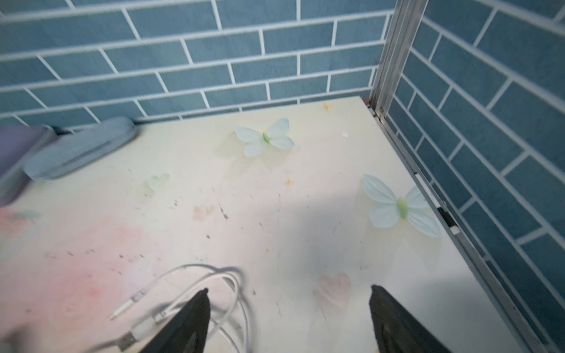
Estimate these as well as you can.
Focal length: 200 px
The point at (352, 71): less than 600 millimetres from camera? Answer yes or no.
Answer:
Yes.
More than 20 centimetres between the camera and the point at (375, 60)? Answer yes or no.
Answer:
Yes.
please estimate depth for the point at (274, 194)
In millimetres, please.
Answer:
295 millimetres.
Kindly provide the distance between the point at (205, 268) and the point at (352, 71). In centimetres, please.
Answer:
39.1 centimetres.
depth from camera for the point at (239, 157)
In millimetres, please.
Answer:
344 millimetres.
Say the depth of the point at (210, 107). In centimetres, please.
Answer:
40.8 centimetres.
